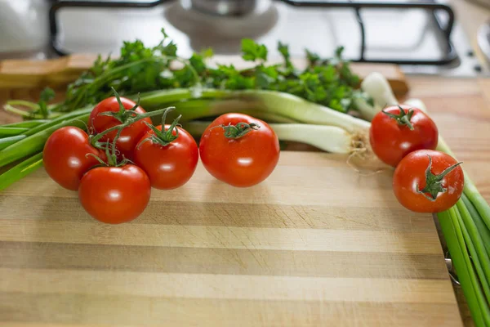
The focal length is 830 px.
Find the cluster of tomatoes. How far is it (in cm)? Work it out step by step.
Position in the image: (153, 156)
Endpoints: (45, 166), (278, 146)
Apparent size = sqrt((278 - 45)^2 + (166 - 146)^2) = 234 px
True size ≈ 19.5 cm
Distance from the camera = focal length * true size / apparent size = 830 * 19.5 / 234 = 69.2 cm
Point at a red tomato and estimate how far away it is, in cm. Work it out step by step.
Position in the image: (239, 151)
Endpoints: (199, 145), (278, 158)
Apparent size = sqrt((278 - 199)^2 + (158 - 145)^2) = 80 px
True size ≈ 6.8 cm
Distance from the camera = focal length * true size / apparent size = 830 * 6.8 / 80 = 70.5 cm
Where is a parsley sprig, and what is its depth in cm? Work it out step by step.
Position in the image: (220, 76)
Endpoints: (42, 108), (358, 76)
Apparent size = sqrt((358 - 42)^2 + (108 - 76)^2) = 318 px
True size ≈ 30.7 cm
Distance from the camera = focal length * true size / apparent size = 830 * 30.7 / 318 = 80.1 cm
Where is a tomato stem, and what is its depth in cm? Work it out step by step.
Position in the image: (124, 118)
Endpoints: (91, 136), (174, 107)
Apparent size = sqrt((174 - 91)^2 + (136 - 107)^2) = 88 px
True size ≈ 7.2 cm
Distance from the camera = focal length * true size / apparent size = 830 * 7.2 / 88 = 67.9 cm
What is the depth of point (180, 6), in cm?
97.5
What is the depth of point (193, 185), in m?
0.728
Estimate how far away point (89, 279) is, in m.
0.645
